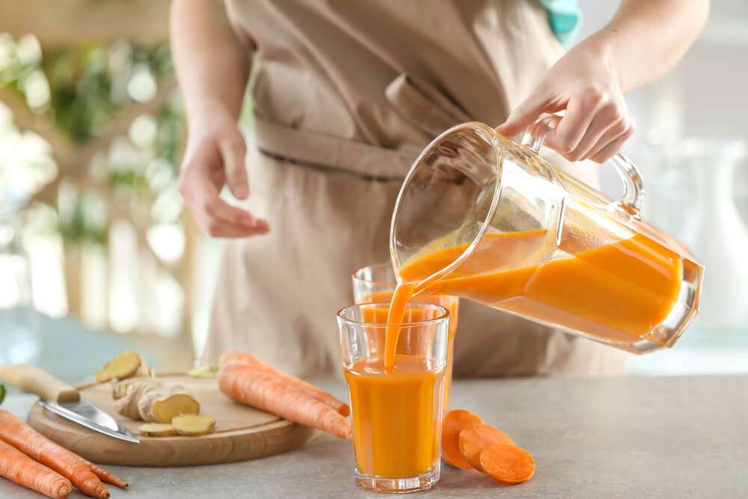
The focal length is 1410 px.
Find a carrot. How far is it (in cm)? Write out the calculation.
Pixel: (278, 399)
Edges: (218, 372), (350, 430)
Size in pixels = sqrt((350 - 218)^2 + (430 - 372)^2) = 144 px
True size ≈ 11.0 cm
Distance = focal length * true size / size in pixels = 1410 * 11.0 / 144 = 107.7 cm
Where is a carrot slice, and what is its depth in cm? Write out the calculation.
Pixel: (454, 435)
Edges: (452, 465), (460, 409)
Size in pixels = sqrt((460 - 452)^2 + (465 - 409)^2) = 57 px
True size ≈ 4.0 cm
Distance = focal length * true size / size in pixels = 1410 * 4.0 / 57 = 98.9 cm
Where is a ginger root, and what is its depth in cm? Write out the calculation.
Pixel: (152, 400)
Edges: (111, 396), (199, 405)
Size in pixels = sqrt((199 - 111)^2 + (405 - 396)^2) = 88 px
True size ≈ 6.6 cm
Distance = focal length * true size / size in pixels = 1410 * 6.6 / 88 = 105.8 cm
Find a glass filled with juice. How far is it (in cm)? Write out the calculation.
Pixel: (396, 393)
Edges: (387, 302), (400, 492)
Size in pixels = sqrt((400 - 387)^2 + (492 - 302)^2) = 190 px
True size ≈ 12.9 cm
Distance = focal length * true size / size in pixels = 1410 * 12.9 / 190 = 95.7 cm
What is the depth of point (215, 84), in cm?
132.5
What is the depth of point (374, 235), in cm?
129.4
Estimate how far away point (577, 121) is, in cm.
97.3
